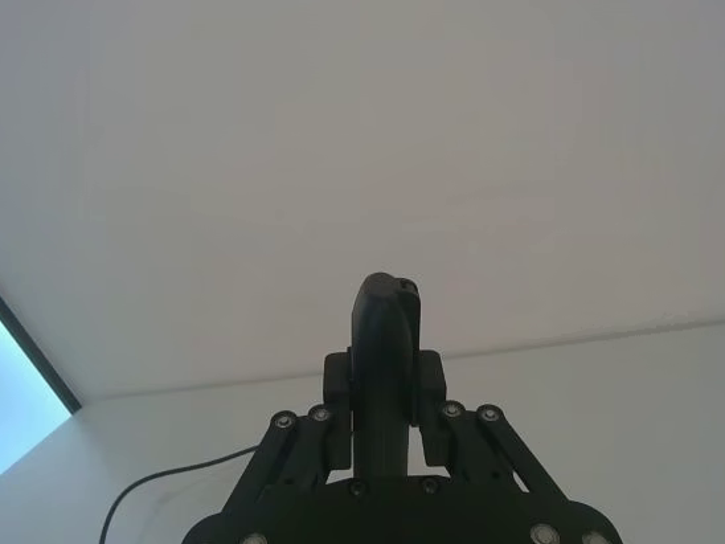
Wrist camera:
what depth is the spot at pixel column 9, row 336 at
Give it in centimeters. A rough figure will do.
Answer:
The depth is 94 cm.
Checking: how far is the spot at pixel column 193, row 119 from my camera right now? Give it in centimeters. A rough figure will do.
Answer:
Close to 58 cm.
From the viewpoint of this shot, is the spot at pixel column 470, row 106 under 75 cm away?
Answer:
yes
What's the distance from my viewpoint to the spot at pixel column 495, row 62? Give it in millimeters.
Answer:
Looks like 437 mm.
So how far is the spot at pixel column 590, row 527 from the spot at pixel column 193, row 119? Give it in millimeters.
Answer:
approx 574 mm
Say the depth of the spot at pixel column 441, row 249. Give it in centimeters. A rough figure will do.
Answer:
Somewhere near 54 cm.
